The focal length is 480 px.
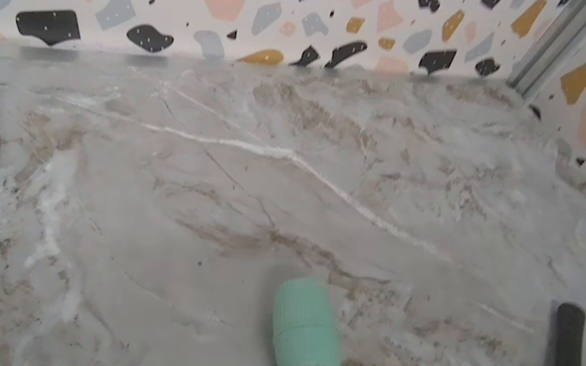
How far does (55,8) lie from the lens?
1.417ft

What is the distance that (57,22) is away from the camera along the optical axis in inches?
17.42

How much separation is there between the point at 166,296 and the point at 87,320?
0.056 meters

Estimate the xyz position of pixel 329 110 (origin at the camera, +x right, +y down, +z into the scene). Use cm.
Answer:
(3.5, -7.1, 54.3)

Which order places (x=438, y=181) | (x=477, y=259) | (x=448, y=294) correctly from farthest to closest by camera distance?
1. (x=438, y=181)
2. (x=477, y=259)
3. (x=448, y=294)

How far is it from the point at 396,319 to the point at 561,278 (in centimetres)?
21.8

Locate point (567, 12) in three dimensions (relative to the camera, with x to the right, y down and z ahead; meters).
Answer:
(0.361, -0.210, 0.726)

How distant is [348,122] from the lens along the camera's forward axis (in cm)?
54.5

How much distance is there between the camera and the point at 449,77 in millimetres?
695

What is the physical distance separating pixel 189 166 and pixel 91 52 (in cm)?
16.5

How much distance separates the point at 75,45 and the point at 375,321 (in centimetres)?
37.1

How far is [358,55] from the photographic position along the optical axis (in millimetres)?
641

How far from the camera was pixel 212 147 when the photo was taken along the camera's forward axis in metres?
0.438

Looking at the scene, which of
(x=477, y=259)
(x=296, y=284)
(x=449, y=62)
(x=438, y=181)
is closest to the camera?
(x=296, y=284)

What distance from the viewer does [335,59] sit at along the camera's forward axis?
629 mm

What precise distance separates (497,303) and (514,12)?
408 mm

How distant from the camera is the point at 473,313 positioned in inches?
17.22

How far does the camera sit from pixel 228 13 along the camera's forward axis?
51.8 centimetres

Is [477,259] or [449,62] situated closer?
[477,259]

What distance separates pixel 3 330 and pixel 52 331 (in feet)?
0.094

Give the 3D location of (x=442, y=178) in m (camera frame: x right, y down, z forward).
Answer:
(0.155, -0.002, 0.544)

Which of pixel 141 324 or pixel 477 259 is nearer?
pixel 141 324
